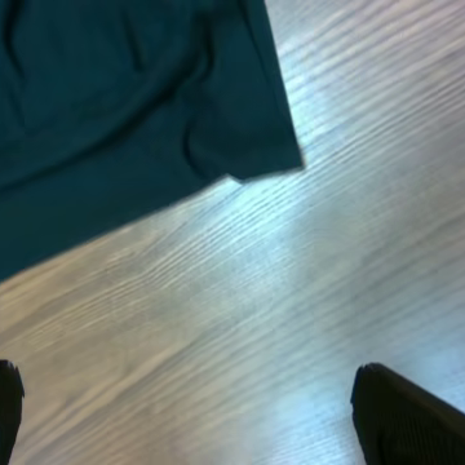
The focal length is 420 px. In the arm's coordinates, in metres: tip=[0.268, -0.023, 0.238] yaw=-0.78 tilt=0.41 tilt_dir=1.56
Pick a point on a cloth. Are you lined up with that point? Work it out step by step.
Cloth: at (10, 122)
Where the gripper would land: (278, 233)
Offset right in the picture: about -0.250 m
Offset up in the picture: about 0.093 m
Picture right, in the arm's axes = (cos(yaw), sin(yaw)) = (cos(-0.78), sin(-0.78)) = (0.711, -0.703)
Picture up, in the arm's axes = (-sin(yaw), cos(yaw)) = (0.703, 0.711)
Move = offset right * picture right + offset up * picture up = -0.250 * (0.711, -0.703) + 0.093 * (0.703, 0.711) = (-0.112, 0.242) m
New position = tip + move = (0.268, -0.023) + (-0.112, 0.242) = (0.156, 0.219) m
Length of the move = sqrt((-0.112)^2 + 0.242^2) = 0.267 m
Lined up (within 0.02 m)? 0.267 >= 0.02, so no
